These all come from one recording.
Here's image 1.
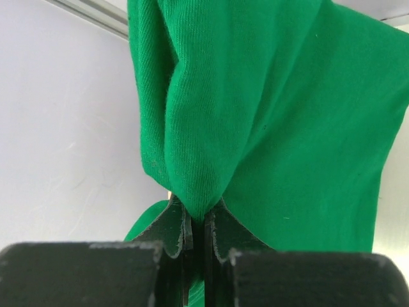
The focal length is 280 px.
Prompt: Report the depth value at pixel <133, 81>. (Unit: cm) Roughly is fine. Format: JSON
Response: {"answer_cm": 50}

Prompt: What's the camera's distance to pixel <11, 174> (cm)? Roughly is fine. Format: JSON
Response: {"answer_cm": 38}

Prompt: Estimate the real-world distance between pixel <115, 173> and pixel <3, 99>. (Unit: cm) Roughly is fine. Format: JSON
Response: {"answer_cm": 20}

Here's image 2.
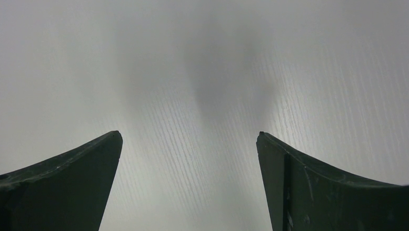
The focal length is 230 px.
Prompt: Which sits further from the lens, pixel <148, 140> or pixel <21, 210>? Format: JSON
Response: {"answer": "pixel <148, 140>"}

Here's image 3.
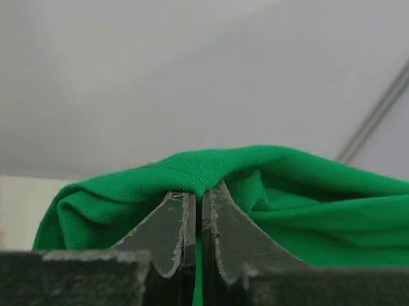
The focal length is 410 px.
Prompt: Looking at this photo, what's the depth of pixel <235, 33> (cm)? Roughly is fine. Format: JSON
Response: {"answer_cm": 77}

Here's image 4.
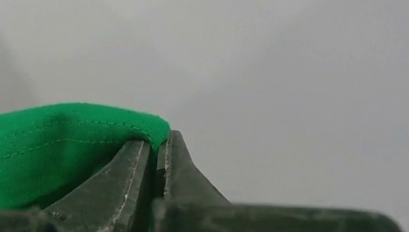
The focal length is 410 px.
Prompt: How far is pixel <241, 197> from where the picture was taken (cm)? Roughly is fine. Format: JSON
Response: {"answer_cm": 82}

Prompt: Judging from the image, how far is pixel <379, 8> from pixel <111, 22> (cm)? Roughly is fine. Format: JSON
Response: {"answer_cm": 46}

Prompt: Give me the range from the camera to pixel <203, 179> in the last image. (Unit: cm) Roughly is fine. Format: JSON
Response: {"answer_cm": 10}

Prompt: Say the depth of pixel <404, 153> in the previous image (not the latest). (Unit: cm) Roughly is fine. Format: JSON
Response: {"answer_cm": 101}

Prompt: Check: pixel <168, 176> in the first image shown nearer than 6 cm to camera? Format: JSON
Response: {"answer": false}

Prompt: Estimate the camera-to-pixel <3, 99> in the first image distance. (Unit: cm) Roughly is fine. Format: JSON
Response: {"answer_cm": 37}

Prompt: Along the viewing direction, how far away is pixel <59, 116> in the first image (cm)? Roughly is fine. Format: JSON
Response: {"answer_cm": 42}

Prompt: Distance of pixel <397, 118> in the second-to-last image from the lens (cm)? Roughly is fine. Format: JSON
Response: {"answer_cm": 103}

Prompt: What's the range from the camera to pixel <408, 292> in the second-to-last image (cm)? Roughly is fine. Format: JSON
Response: {"answer_cm": 3}

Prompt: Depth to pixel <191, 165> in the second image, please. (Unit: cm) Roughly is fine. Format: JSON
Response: {"answer_cm": 25}

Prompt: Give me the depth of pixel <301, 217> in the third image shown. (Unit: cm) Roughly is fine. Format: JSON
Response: {"answer_cm": 17}

